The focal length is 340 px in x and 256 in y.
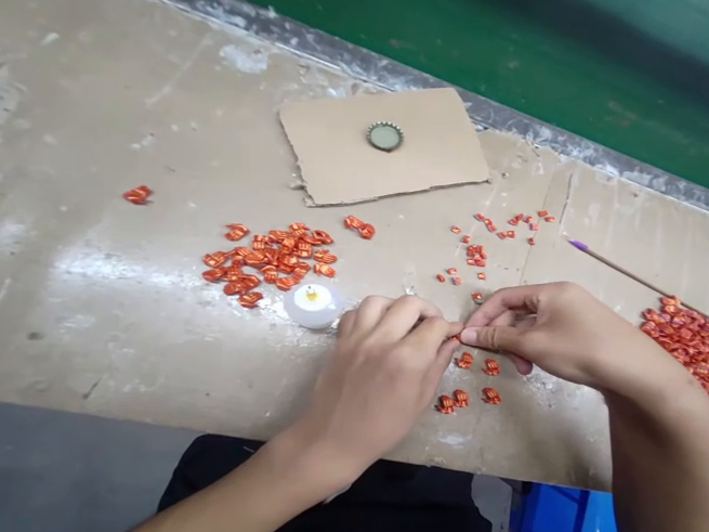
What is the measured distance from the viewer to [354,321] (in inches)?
9.41

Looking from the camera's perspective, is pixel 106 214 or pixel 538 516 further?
pixel 538 516

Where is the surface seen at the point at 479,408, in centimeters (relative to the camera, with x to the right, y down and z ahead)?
(10.2, 15.5, 24.8)

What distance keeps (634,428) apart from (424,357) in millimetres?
140

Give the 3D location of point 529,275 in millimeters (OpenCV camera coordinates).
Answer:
(160, 10, 294)

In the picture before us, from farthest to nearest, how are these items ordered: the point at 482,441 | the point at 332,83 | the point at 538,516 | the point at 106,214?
the point at 538,516 → the point at 332,83 → the point at 106,214 → the point at 482,441

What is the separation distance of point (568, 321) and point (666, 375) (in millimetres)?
63

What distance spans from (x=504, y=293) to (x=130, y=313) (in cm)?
26.9

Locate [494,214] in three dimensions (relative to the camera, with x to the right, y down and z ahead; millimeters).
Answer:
(130, -63, 310)

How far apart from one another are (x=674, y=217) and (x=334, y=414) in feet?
1.418

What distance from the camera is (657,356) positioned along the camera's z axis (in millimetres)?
164

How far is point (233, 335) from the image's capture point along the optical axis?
0.255 m

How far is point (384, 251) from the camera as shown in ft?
0.949

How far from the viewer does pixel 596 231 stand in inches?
12.55

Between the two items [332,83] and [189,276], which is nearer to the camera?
[189,276]

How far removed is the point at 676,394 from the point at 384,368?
0.530ft

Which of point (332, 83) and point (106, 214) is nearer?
point (106, 214)

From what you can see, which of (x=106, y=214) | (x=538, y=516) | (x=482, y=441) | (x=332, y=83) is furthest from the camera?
(x=538, y=516)

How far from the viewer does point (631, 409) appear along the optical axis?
0.160 m

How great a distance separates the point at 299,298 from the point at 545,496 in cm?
54.6

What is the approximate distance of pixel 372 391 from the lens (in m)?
0.188

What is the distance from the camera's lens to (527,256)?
300 mm

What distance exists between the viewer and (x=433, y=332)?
8.51 inches
